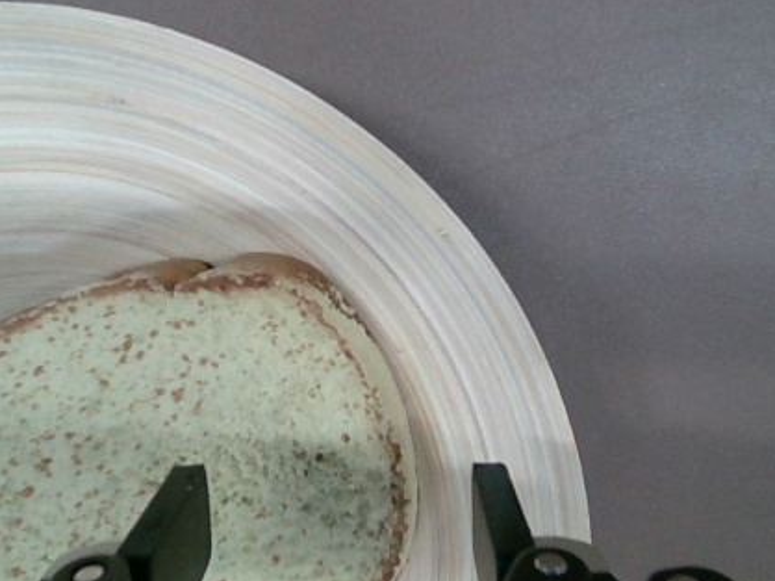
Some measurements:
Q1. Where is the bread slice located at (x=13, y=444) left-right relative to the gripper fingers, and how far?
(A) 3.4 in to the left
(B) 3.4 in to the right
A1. A

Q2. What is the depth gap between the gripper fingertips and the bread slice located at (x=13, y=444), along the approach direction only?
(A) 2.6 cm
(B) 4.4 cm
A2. A

